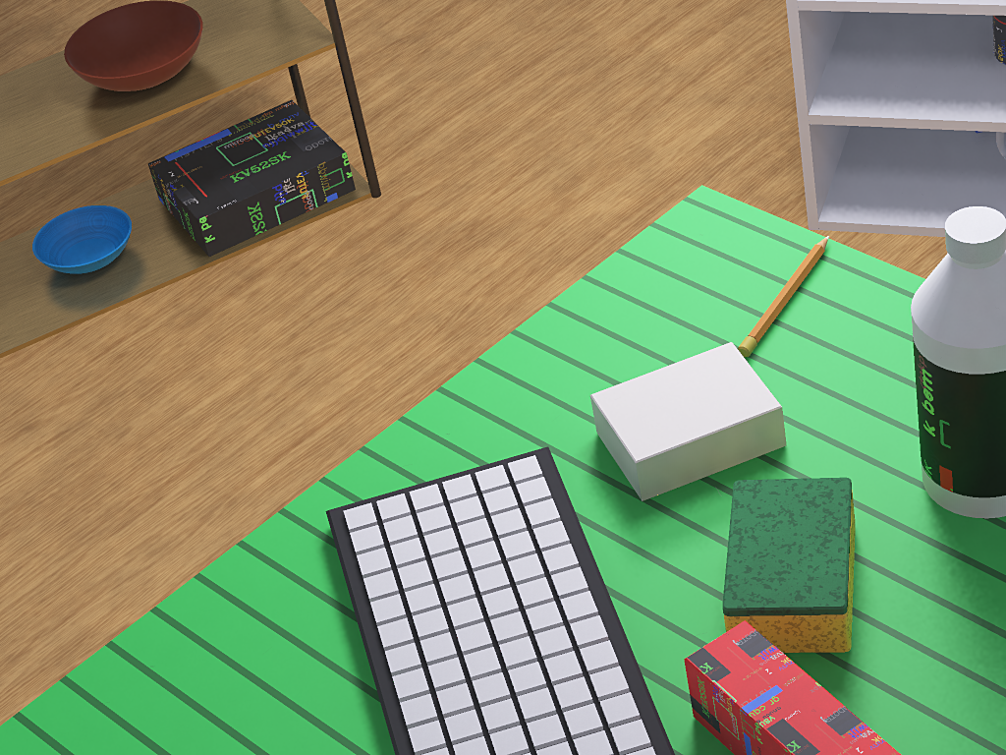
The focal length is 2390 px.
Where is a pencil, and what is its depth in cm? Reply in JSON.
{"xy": [782, 299], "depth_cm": 141.9}
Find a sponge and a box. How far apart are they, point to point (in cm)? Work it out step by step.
Sponge: pixel (792, 562), depth ≈ 121.5 cm
Box: pixel (688, 421), depth ≈ 131.6 cm
Gap in the image plane ≈ 8.3 cm
Depth gap = 131.6 − 121.5 = 10.1 cm
Straight-line distance = √(gap in the image plane² + depth gap²) = √(8.3² + 10.1²) = 13.1 cm
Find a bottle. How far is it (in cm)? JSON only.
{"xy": [964, 367], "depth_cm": 120.0}
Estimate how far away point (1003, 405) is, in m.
1.214
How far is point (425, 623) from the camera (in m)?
1.248
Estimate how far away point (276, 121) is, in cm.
307.9
